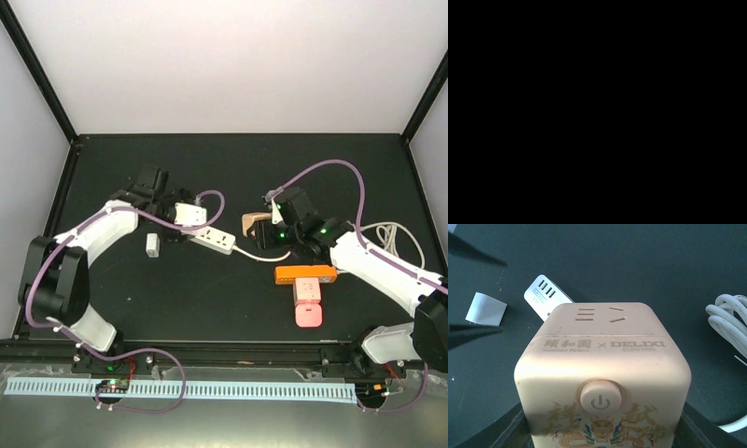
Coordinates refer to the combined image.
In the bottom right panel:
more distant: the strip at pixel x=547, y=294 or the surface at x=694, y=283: The strip at pixel x=547, y=294
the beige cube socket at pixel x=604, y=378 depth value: 54 mm
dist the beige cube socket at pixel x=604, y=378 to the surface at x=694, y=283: 222 mm
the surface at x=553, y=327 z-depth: 73 mm
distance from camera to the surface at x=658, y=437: 68 mm
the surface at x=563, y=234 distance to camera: 329 mm
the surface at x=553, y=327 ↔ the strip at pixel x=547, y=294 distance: 215 mm
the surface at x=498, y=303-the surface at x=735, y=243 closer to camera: The surface at x=735, y=243
